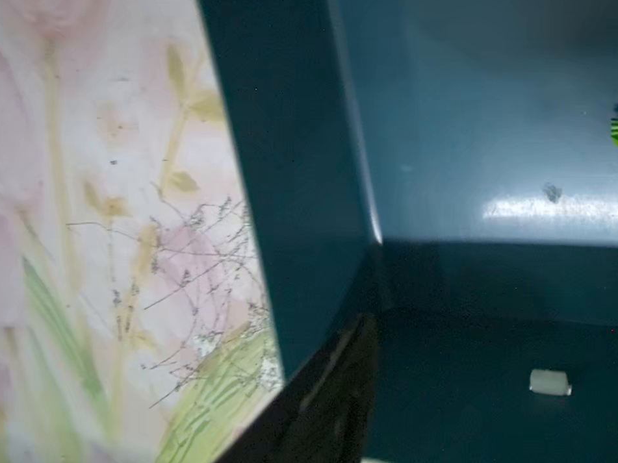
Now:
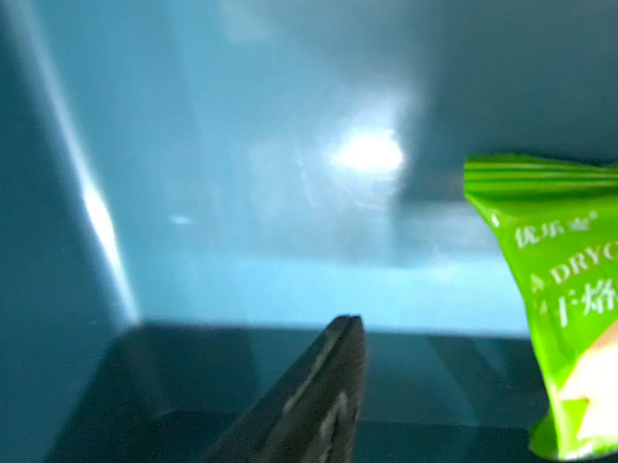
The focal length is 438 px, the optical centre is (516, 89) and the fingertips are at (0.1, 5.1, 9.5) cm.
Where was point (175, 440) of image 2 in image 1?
[392, 325]
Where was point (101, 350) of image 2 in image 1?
[360, 255]
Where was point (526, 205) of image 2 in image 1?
out of view
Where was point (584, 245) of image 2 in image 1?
out of view
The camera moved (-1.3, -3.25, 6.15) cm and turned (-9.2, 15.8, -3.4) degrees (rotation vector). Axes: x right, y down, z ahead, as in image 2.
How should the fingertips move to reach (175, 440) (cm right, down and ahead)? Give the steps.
In image 1: (392, 325)
Lens distortion: small
With the camera's turn undone = (392, 325) rotated by (9.2, -15.8, 3.4) degrees = (249, 252)
Shift in y = 252 − 440 = -188 px
Pixels from centre = 252 − 89 = 163 px
Depth = (focal length × move down − pixels from centre × move ahead) ÷ shift = (438 × (-3.25) − 163 × 6.15) ÷ (-188) = (-1423.5 − 1002.45) ÷ (-188) = -2425.95 ÷ (-188) = 12.9 cm
Right of the camera ≈ -10.1 cm
Down from the camera ≈ 9.7 cm
Offset = (right, down, depth) − fingertips = (-10.1, 9.7, 12.9) − (0.1, 5.1, 9.5) = (-10.2, 4.6, 3.4) cm
Between the fingers? no
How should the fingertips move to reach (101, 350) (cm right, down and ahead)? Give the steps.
In image 1: (360, 255)
Lens distortion: small
With the camera's turn undone = (360, 255) rotated by (9.2, -15.8, 3.4) degrees = (208, 183)
Shift in y = 183 − 350 = -167 px
Pixels from centre = 183 − 89 = 94 px
Depth = (focal length × move down − pixels from centre × move ahead) ÷ shift = (438 × (-3.25) − 94 × 6.15) ÷ (-167) = (-1423.5 − 578.1) ÷ (-167) = -2001.6 ÷ (-167) = 12.0 cm
Right of the camera ≈ -11.4 cm
Down from the camera ≈ 6.7 cm
Offset = (right, down, depth) − fingertips = (-11.4, 6.7, 12.0) − (0.1, 5.1, 9.5) = (-11.5, 1.6, 2.5) cm
Between the fingers? no
